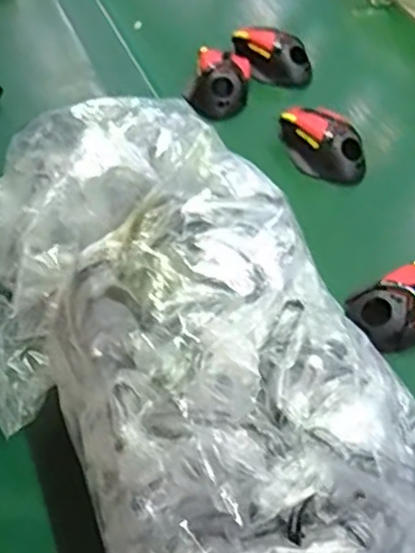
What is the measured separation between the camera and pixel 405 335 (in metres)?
0.57

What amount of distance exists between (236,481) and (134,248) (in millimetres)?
167

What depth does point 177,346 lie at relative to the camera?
1.342 feet

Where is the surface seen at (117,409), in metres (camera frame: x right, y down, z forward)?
(-0.055, 0.081, 0.396)

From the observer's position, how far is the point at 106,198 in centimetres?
55.7

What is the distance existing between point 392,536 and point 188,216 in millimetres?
235

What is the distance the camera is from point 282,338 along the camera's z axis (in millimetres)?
408

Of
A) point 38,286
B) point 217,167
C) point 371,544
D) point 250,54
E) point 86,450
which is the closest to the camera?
point 371,544

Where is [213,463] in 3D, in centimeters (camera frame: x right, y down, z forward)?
(0.4, 10.6, 36.4)

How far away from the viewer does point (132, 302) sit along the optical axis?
0.43 metres

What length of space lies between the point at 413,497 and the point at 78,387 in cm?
22.6

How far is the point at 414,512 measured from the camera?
0.40 meters

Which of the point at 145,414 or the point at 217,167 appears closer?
the point at 145,414

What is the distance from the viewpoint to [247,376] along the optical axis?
1.143 ft

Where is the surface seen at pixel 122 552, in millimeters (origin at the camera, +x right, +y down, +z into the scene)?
(-52, 170, 389)

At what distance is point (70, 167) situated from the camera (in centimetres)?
53.1

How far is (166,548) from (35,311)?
0.26 meters

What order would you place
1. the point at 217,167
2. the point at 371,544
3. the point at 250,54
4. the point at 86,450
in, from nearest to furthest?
1. the point at 371,544
2. the point at 86,450
3. the point at 217,167
4. the point at 250,54

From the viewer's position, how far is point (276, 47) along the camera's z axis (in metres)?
0.82

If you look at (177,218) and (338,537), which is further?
(177,218)

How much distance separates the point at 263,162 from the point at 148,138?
1.039ft

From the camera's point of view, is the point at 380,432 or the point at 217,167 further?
the point at 217,167

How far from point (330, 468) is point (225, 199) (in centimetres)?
19.0
